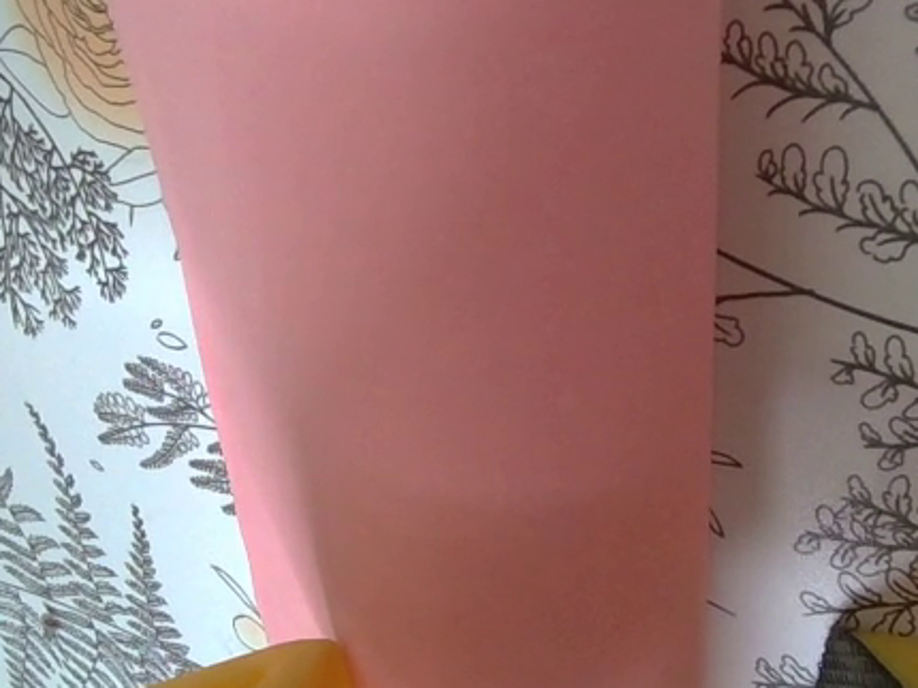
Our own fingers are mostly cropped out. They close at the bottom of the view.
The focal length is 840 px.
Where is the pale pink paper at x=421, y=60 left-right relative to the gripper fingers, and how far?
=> left: 1.5 centimetres
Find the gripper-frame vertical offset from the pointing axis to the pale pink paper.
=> up: 6.4 centimetres
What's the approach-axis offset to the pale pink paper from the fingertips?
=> 0.7 centimetres
